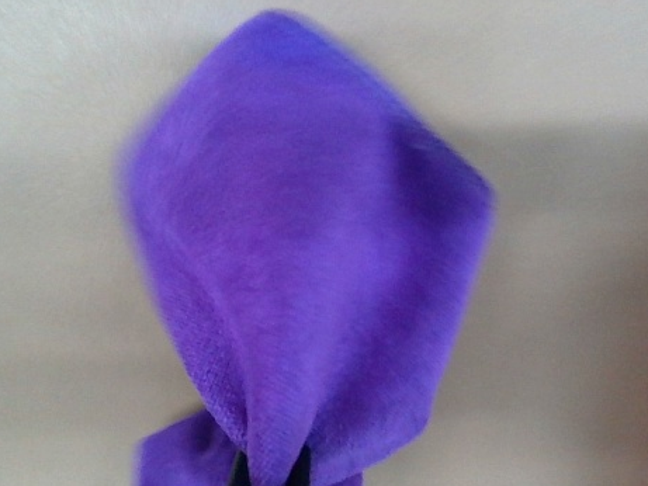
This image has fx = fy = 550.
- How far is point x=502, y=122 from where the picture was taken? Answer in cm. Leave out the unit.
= 20.0
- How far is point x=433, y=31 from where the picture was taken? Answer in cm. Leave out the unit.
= 19.0
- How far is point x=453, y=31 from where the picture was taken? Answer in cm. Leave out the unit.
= 19.0
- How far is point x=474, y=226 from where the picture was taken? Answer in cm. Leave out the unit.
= 19.7
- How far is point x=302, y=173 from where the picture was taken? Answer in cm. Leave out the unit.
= 17.0
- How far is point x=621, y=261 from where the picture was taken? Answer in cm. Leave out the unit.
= 21.7
